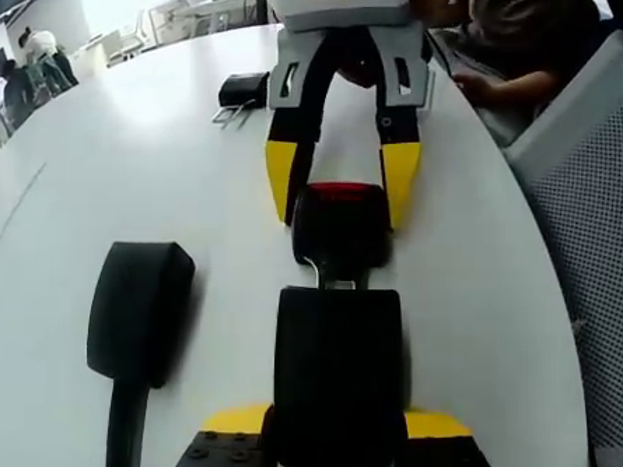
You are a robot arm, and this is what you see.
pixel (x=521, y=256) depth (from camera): 0.148 metres.
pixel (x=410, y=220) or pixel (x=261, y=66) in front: Pixel (x=410, y=220).
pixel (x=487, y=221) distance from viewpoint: 0.165 metres.
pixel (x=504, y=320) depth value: 0.125 metres.
